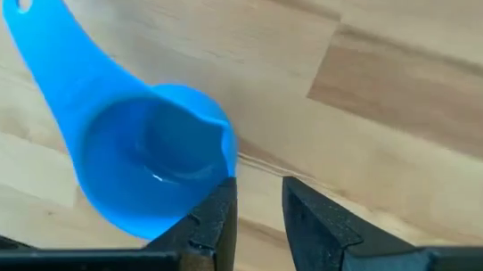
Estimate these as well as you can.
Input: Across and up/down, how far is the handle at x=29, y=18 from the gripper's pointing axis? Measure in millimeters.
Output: left 98 mm, then up 62 mm
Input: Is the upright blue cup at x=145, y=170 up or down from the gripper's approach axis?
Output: down
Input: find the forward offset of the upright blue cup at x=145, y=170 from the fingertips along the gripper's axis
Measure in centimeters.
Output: 5.6 cm
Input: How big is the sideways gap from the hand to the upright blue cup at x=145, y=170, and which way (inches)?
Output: left 2.5 in
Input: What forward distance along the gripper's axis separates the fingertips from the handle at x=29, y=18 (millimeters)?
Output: 34 mm
